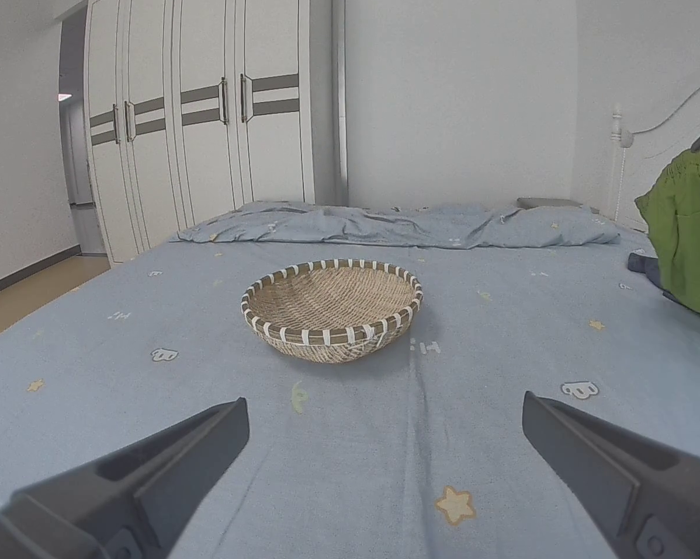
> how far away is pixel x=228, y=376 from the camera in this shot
Approximately 40.8cm.
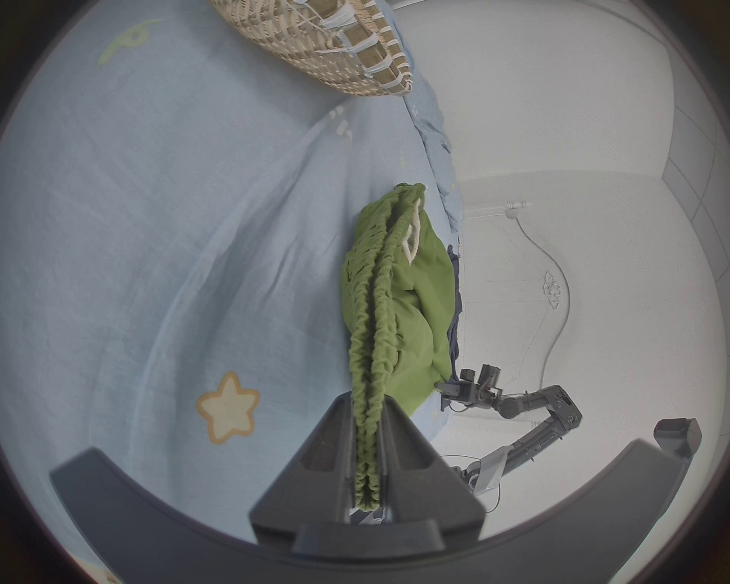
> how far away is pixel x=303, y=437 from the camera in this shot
Approximately 11.9cm.
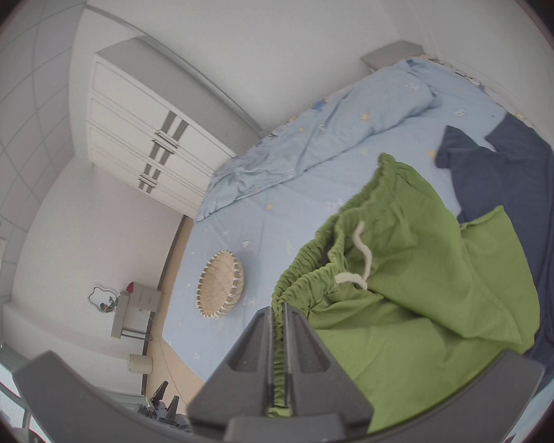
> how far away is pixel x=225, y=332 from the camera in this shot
Approximately 53.0cm.
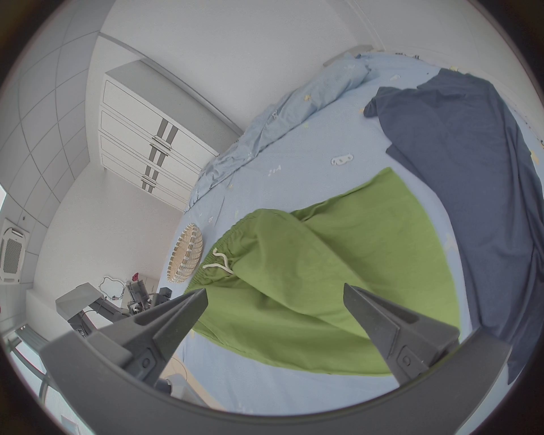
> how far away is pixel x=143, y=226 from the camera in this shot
Approximately 249.9cm.
